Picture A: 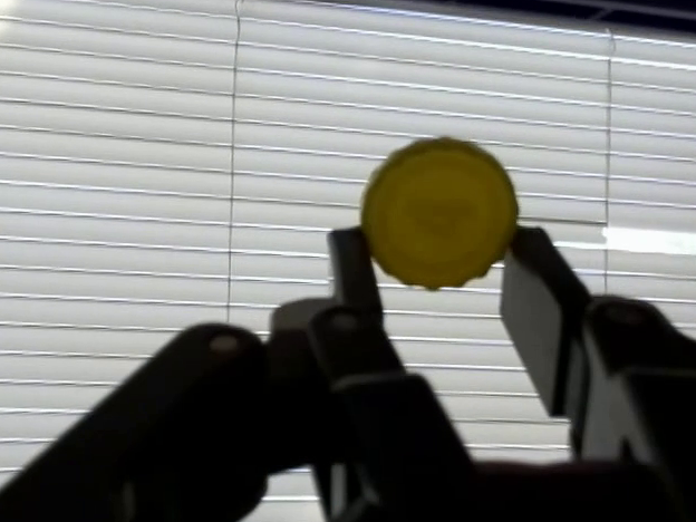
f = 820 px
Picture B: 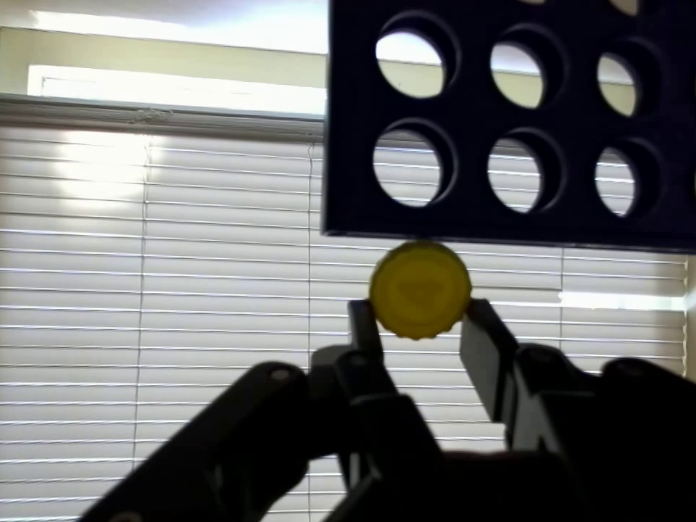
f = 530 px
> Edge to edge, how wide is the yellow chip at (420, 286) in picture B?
3.0 centimeters.
